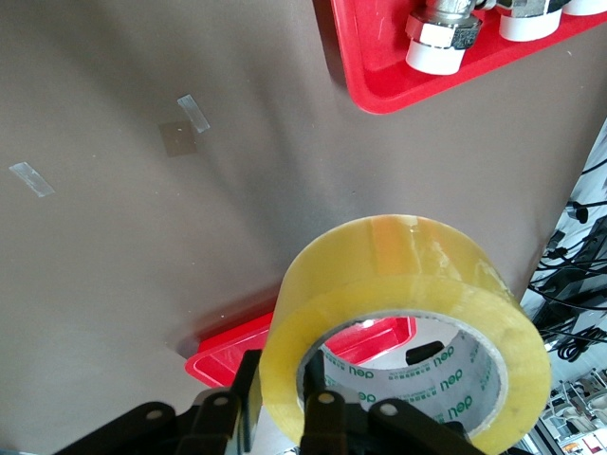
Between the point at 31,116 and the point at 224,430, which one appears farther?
the point at 31,116

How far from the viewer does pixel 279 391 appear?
0.14 m

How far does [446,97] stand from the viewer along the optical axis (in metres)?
0.35

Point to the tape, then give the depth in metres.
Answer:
(417,265), 0.121 metres

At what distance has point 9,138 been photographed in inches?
10.21

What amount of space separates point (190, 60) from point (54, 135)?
0.375ft

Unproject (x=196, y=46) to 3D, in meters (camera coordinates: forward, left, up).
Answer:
(0.254, 0.076, 0.129)

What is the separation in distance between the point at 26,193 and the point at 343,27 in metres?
0.28

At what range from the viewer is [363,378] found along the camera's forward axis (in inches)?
7.67

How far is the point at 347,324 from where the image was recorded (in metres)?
0.13

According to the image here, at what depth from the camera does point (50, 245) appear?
0.33 m

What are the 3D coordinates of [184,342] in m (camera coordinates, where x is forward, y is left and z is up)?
(0.517, 0.172, -0.157)

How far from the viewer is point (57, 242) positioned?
0.33 meters

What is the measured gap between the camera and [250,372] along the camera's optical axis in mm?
141

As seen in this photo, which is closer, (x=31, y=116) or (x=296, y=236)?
(x=31, y=116)

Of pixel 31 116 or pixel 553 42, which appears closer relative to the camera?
pixel 31 116

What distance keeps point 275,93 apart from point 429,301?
23.1 centimetres

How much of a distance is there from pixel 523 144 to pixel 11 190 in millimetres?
518
